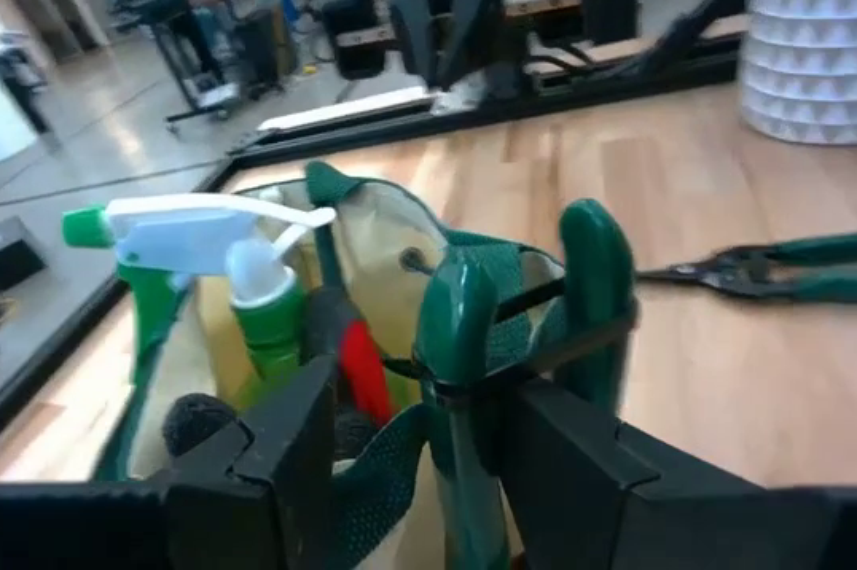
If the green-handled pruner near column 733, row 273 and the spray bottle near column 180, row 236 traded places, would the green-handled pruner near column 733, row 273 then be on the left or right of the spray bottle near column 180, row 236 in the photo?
Left
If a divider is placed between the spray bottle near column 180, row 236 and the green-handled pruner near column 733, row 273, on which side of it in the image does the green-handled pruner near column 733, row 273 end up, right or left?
Right
